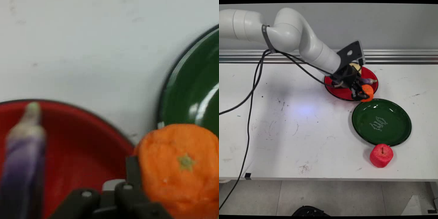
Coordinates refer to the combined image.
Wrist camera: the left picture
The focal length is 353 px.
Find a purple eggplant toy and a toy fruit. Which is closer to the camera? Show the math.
Purple eggplant toy: pixel (21, 170), depth ≈ 26.7 cm
Toy fruit: pixel (184, 172), depth ≈ 16.0 cm
Compare the depths: 16.0 < 26.7
Closer: toy fruit
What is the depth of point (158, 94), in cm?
31.7
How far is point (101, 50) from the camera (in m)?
0.348
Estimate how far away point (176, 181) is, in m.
0.157
